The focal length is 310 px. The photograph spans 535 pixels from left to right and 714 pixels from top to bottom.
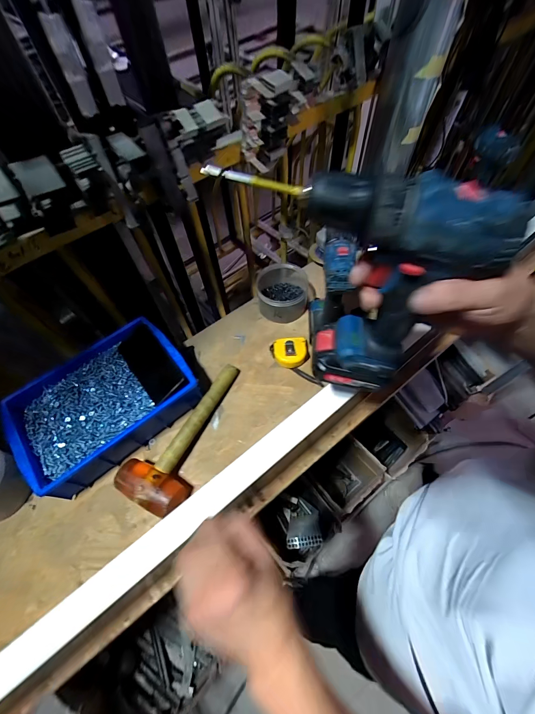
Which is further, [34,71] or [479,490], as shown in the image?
[34,71]

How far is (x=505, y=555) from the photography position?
23.8cm

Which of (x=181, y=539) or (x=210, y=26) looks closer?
(x=181, y=539)

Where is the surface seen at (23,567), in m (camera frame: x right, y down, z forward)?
(-0.383, 0.330, 0.479)

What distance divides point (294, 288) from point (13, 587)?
72.7cm

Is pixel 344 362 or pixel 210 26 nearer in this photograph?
pixel 344 362

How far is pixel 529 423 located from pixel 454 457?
14.72 inches

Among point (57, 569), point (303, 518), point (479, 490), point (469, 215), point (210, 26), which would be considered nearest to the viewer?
point (469, 215)

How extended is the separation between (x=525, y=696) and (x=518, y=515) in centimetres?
11.3

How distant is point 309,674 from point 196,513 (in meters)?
0.191

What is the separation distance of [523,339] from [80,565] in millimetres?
672

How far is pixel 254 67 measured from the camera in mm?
792

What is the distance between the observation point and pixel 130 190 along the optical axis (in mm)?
529

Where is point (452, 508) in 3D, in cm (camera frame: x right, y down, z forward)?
(20.6, 16.9, 34.1)

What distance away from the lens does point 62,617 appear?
338mm

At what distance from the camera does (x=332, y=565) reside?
122.0 centimetres

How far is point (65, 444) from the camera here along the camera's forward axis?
0.507 metres

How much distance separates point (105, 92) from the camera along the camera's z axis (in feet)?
1.861

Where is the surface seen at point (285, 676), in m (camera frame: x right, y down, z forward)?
(0.015, 0.264, 0.252)

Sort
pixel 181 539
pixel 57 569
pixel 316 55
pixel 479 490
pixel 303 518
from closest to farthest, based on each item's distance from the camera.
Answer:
pixel 479 490
pixel 181 539
pixel 57 569
pixel 316 55
pixel 303 518

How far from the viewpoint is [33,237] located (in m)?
0.510

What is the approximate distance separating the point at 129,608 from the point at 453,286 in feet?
1.933

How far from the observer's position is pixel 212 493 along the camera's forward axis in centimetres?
39.6
